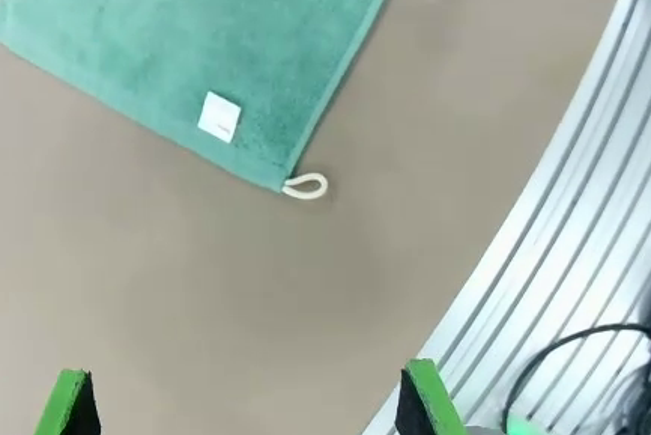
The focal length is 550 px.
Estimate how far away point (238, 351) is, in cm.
44.2
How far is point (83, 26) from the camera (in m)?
0.446
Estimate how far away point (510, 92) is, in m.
0.355
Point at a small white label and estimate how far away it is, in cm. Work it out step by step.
Position in the image: (221, 115)
Edges: (201, 108), (235, 125)
Apparent size = √((235 - 201)² + (125 - 108)²) = 38 px
True size ≈ 3.1 cm
Depth = focal length · true size / apparent size = 550 · 3.1 / 38 = 44.9 cm
